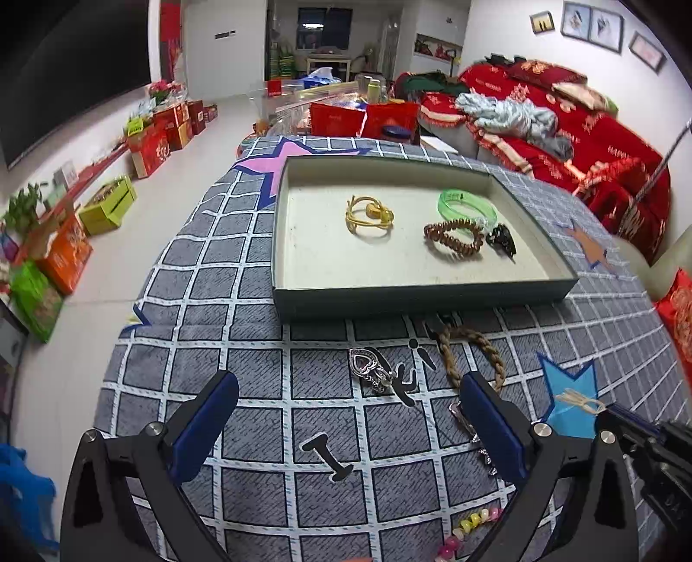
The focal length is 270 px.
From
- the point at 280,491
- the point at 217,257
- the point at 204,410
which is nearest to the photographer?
the point at 204,410

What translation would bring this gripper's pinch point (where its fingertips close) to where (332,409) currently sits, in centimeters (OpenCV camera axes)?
(-0.9, 3.2, 1.7)

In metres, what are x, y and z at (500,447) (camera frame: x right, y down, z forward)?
(0.049, 0.049, 0.067)

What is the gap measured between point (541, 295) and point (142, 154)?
7.304 feet

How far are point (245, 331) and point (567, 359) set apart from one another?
27.0 cm

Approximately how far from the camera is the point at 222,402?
89 mm

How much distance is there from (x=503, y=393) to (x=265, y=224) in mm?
255

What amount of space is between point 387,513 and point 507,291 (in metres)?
0.180

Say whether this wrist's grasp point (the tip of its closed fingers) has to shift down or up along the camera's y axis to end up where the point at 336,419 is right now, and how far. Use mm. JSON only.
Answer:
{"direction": "down", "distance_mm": 37}

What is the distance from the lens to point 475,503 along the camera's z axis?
11.1 centimetres

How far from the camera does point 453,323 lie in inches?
7.57

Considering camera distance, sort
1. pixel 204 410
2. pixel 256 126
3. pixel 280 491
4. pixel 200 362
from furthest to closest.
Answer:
pixel 256 126 > pixel 200 362 > pixel 280 491 > pixel 204 410

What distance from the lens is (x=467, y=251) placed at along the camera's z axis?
23.5cm

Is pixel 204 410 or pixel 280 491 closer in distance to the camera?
pixel 204 410

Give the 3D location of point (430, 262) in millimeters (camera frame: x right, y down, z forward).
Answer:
(72, -30, 228)

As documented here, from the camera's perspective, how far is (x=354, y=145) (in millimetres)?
402

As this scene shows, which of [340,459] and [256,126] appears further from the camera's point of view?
[256,126]

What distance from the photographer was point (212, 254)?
21.6 centimetres

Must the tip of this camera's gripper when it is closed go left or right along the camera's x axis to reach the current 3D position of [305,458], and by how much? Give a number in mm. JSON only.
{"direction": "left", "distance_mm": 24}

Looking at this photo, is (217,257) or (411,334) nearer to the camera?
(411,334)

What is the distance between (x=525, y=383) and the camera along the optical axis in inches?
6.44

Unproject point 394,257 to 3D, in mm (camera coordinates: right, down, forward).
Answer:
(39, -33, 228)

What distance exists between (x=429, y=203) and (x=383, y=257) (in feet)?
0.401

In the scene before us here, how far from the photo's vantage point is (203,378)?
148mm

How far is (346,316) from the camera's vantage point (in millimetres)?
181

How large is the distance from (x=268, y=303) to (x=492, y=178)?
345 millimetres

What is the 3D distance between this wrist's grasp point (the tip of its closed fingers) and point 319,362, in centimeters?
3.9
